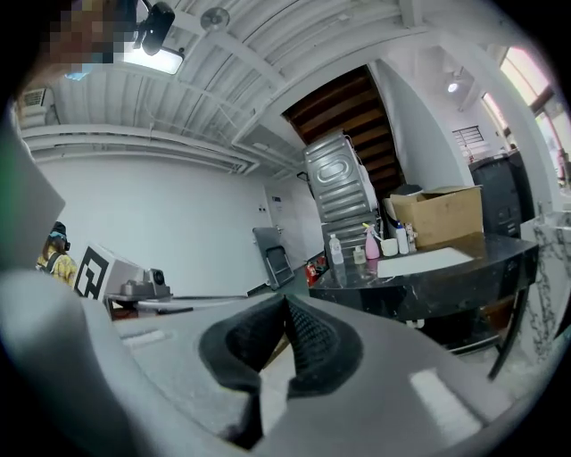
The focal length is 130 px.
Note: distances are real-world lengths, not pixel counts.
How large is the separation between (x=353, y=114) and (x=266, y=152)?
1.542 m

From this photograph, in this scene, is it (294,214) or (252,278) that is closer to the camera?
(252,278)

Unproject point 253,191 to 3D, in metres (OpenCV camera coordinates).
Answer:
(-0.679, -0.752, 2.701)

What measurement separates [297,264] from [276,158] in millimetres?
2390

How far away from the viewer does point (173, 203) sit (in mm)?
1515

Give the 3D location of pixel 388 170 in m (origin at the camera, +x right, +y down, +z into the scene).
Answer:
(1.903, -1.077, 2.052)

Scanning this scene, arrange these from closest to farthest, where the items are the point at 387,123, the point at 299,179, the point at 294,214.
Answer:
the point at 387,123, the point at 294,214, the point at 299,179

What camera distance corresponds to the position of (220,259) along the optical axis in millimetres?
1870

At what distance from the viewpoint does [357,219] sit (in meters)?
1.094

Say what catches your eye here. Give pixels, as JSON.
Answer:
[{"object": "clear bottle", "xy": [335, 251]}]

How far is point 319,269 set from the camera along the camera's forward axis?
5.714 feet

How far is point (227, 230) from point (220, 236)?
0.144 meters

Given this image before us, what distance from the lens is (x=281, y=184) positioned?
3.492 metres

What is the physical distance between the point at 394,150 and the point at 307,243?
9.557 ft

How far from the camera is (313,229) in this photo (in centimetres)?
417.1

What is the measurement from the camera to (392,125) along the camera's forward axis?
1.428 metres

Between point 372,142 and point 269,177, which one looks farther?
point 269,177

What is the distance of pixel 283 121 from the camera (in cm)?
160.3
